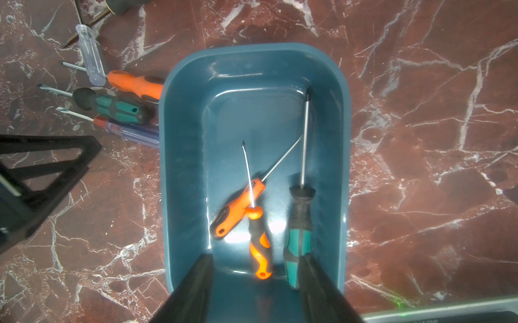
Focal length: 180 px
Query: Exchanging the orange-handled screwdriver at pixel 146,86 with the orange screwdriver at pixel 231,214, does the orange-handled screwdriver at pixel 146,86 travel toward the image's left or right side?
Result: Right
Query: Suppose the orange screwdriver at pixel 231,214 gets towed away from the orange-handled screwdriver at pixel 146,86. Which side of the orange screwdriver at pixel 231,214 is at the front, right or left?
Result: Right
